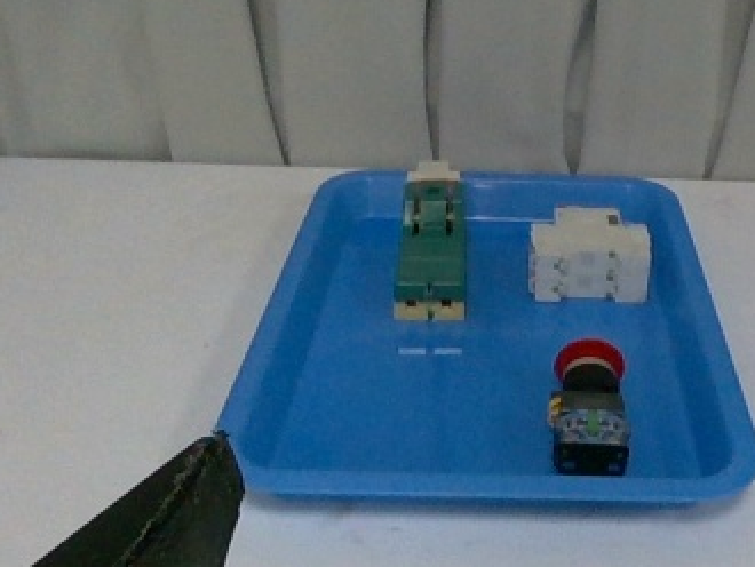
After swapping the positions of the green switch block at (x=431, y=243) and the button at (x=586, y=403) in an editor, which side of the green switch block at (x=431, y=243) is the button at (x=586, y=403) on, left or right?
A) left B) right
A) left
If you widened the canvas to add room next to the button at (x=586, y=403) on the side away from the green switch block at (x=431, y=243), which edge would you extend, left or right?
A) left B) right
B) right
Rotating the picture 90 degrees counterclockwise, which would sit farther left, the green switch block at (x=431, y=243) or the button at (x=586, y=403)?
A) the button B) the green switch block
B) the green switch block
